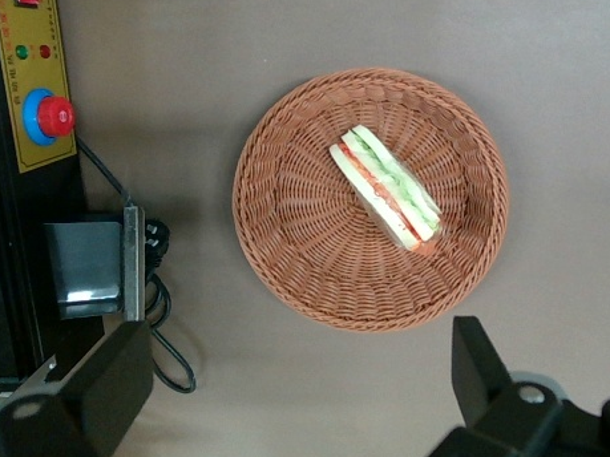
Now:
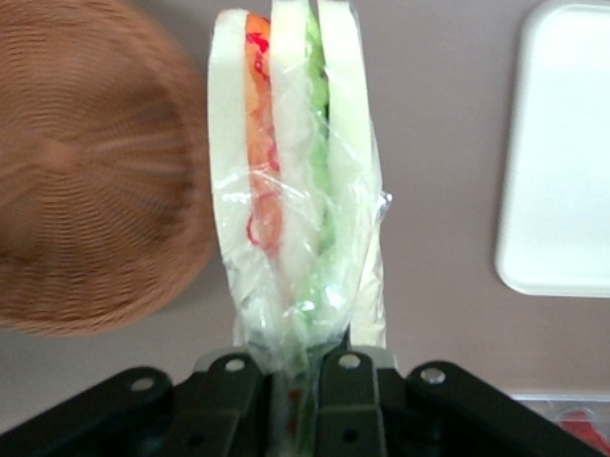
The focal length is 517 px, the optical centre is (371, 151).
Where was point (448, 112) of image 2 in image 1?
out of view
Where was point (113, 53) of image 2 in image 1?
[412, 120]
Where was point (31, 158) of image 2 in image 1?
[347, 201]
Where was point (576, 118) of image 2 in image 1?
out of view
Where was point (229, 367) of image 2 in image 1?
on the gripper
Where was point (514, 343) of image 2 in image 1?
out of view
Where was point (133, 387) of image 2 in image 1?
on the gripper
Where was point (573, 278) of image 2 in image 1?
out of view
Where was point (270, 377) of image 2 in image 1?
on the gripper
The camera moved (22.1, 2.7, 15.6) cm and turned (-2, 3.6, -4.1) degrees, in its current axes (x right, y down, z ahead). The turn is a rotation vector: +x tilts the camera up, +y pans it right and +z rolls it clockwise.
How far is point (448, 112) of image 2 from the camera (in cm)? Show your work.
In image 1: out of view, so can't triangulate
Estimated depth ~ 45.0 cm
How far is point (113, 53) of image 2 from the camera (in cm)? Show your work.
In image 1: (412, 120)
Lens distortion: small
Corrected for the turn = (412, 120) rotated by (2, -3.6, 4.1) degrees = (382, 104)
Disparity in x = 382 - 113 = 269 px
Pixels from centre = 382 - 371 = 11 px
Depth = (focal length * move right - pixels from centre * move ahead) / disparity = (517 * 22.1 - 11 * 15.6) / 269 = (11425.7 - 171.6) / 269 = 11254.1 / 269 = 41.8 cm
